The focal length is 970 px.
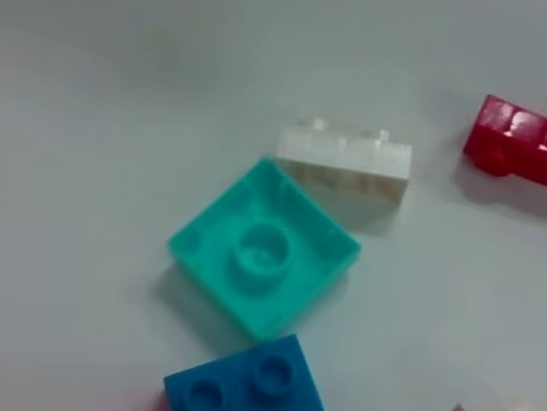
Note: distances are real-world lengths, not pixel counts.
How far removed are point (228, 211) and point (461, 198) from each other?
56 millimetres

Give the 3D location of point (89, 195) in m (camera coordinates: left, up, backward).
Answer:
(0.045, 0.003, -0.235)

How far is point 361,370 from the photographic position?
0.221 metres

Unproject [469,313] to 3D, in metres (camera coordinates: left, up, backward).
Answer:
(-0.045, -0.025, -0.226)

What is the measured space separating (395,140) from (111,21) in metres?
0.079

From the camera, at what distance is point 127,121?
24.2 centimetres

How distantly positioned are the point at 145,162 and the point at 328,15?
61 millimetres

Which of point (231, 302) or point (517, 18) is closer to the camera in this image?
point (231, 302)

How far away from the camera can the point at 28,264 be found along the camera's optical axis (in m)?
0.229

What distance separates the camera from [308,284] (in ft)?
0.716

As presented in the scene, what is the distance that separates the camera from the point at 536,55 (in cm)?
24.9

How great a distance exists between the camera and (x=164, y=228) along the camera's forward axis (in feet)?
0.762

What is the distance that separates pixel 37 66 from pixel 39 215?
41mm

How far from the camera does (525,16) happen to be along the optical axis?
25.3cm

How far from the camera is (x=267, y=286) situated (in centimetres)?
21.8

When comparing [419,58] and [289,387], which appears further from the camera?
[419,58]

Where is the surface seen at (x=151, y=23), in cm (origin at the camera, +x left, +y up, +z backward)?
(3.2, 4.7, -25.2)

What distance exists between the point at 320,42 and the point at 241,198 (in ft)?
0.168

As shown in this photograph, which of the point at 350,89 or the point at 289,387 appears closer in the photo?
the point at 289,387

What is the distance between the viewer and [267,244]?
22.2cm

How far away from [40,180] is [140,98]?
3.2 centimetres
